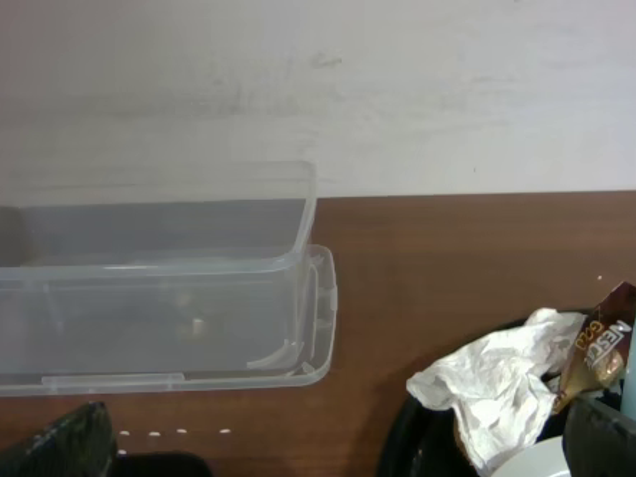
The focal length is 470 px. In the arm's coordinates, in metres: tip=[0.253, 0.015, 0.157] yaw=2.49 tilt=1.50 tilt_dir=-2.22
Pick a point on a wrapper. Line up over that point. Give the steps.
Wrapper: at (596, 349)
Spot straight below the gripper: below the image
Error right in the image ≈ 0.158 m
Error up in the image ≈ 0.161 m
Image right, in the arm's axes = (cos(yaw), sin(yaw)) = (cos(2.49), sin(2.49)) = (-0.795, 0.606)
Image up, in the arm's axes = (-sin(yaw), cos(yaw)) = (-0.606, -0.795)
Move = error right × image right + error up × image up = 0.158 × (-0.795, 0.606) + 0.161 × (-0.606, -0.795) = (-0.223, -0.032) m
Target = tip + move = (0.253, 0.015) + (-0.223, -0.032) = (0.030, -0.017) m
Length of the move = √((-0.223)² + (-0.032)²) = 0.225 m
Lined up to begin with (within 0.02 m)? 0.225 ≥ 0.02, so no
